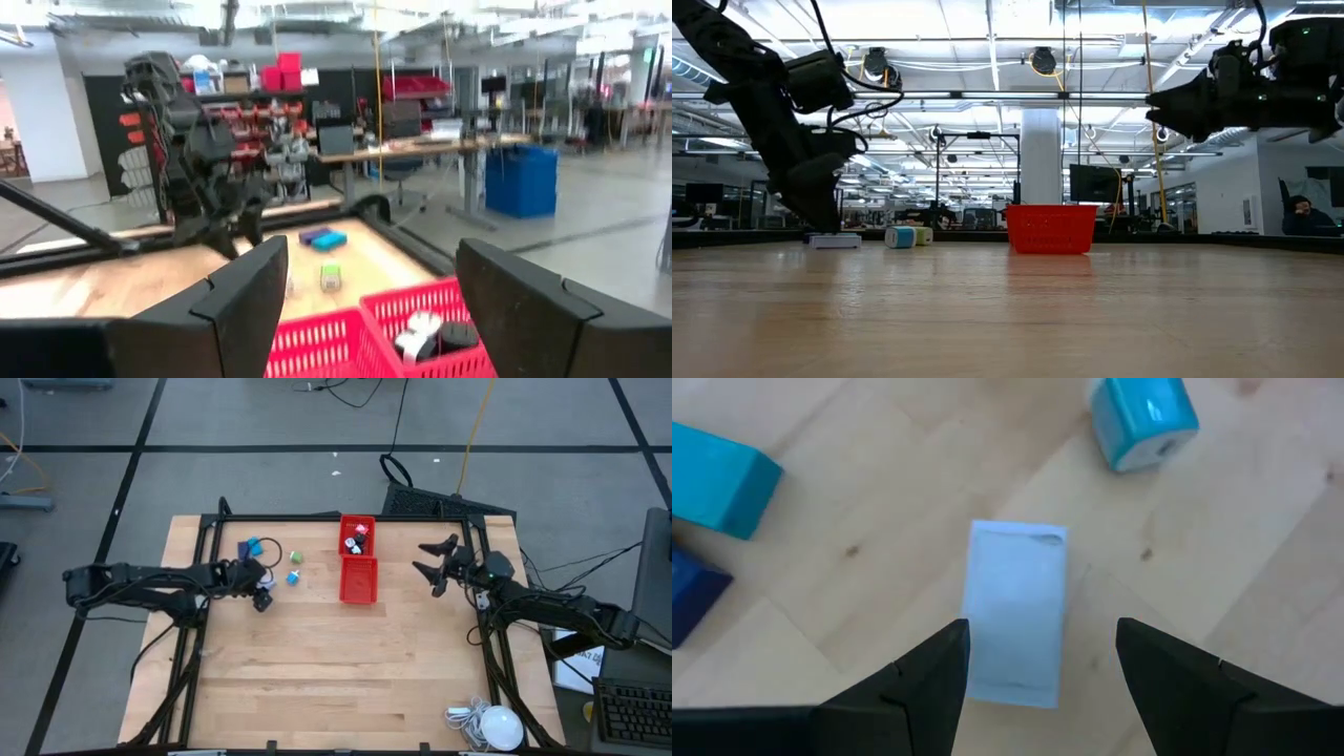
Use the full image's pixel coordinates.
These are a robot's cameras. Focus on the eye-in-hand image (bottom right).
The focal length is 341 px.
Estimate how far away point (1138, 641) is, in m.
0.090
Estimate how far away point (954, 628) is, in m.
0.097
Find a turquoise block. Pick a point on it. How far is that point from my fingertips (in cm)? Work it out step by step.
Where the fingertips would meet: at (1042, 630), depth ≈ 11.0 cm
Turquoise block: at (720, 478), depth ≈ 13.4 cm
Forward = object depth - fingertip depth = 13.4 - 11.0 = 2.4 cm
Right of the fingertips ≈ -12.5 cm
Down from the fingertips ≈ -5.6 cm
Distance = √(forward² + right² + down²) = √(2.4² + (-12.5)² + (-5.6)²) = 13.9 cm
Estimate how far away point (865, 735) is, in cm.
4.6
